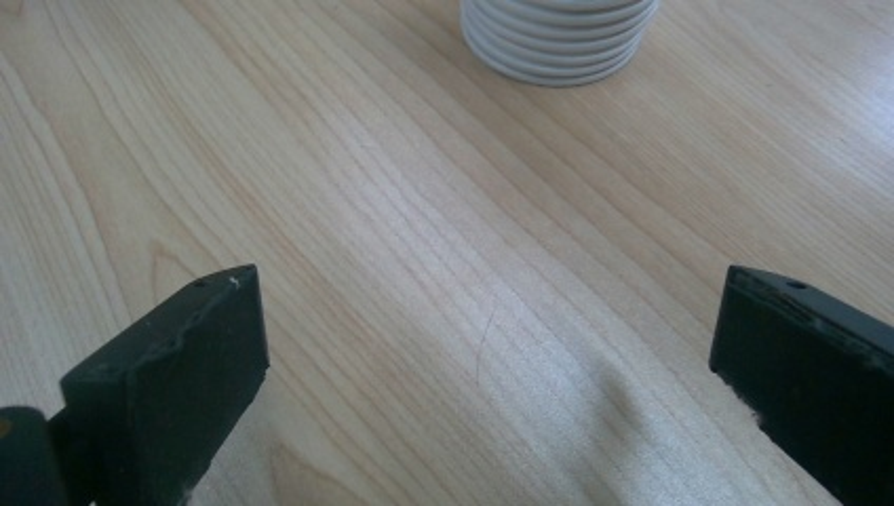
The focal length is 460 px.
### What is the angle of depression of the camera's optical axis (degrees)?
63

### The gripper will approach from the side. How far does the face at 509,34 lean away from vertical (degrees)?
0

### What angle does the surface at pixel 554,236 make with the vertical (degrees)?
90

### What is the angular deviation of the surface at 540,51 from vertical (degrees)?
2

